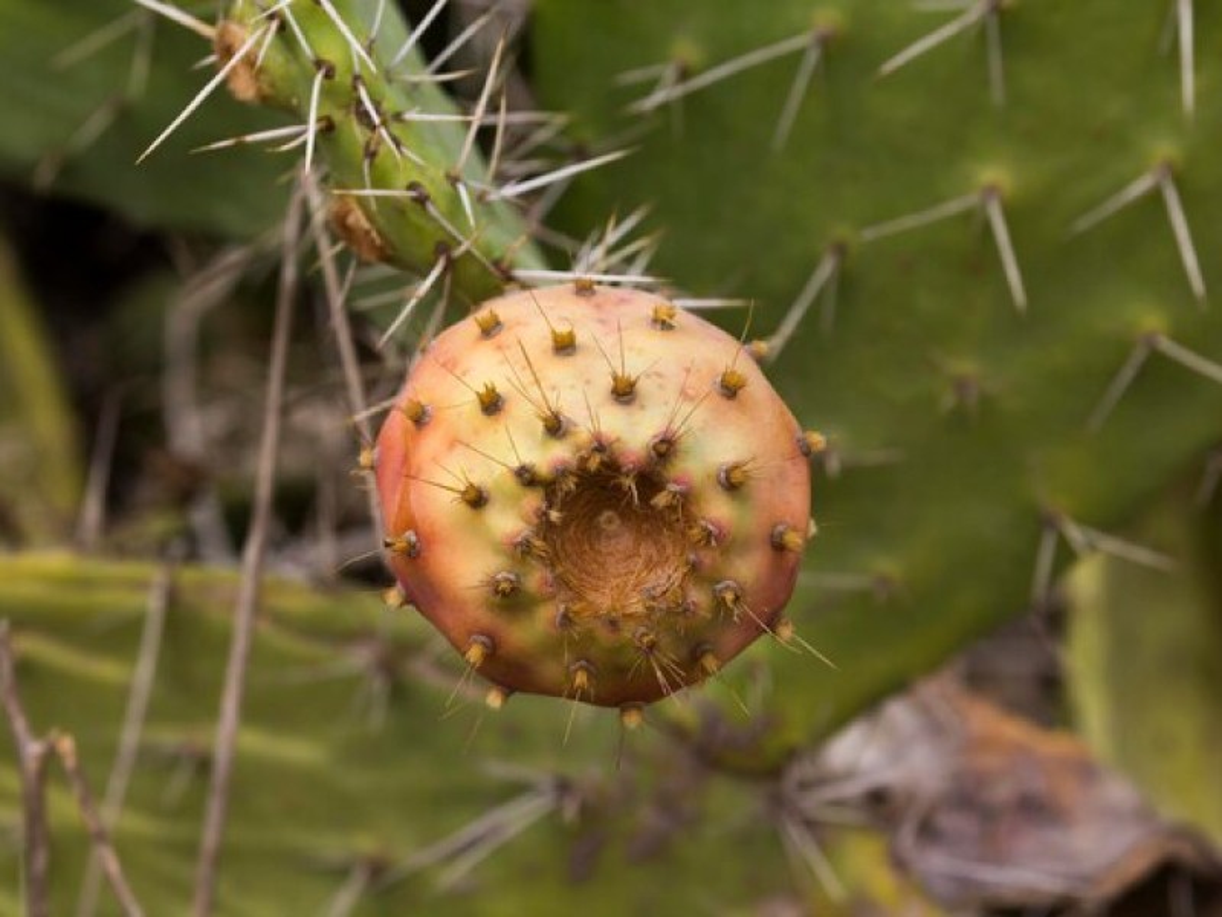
Input: What depth would a depth sensor at the camera report for the prickly pear fruit at <593, 494>? (in cm) Digits only.
Output: 34.9
Input: Give me the depth of the spot at pixel <503, 457>. (in cm) Digits only.
Output: 34.2
Input: How far does the spot at pixel <720, 485> lie from the point of view of this shot? (in cm) Digits only.
Output: 34.1
Input: Let me check the distance from the prickly pear fruit at <593, 494> to the spot at pixel <546, 445>. (in cm) Digits only.
Output: 1.1
